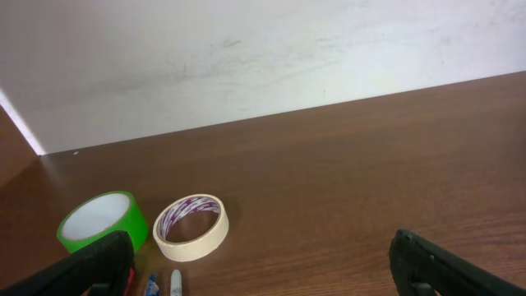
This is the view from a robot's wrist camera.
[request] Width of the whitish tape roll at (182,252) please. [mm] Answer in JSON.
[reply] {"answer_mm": 84}
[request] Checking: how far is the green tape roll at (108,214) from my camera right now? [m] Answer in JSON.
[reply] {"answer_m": 0.360}
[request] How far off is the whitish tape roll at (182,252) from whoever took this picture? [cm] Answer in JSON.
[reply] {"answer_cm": 29.8}
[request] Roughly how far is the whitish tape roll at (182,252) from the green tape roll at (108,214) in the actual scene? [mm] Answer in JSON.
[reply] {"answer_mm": 137}
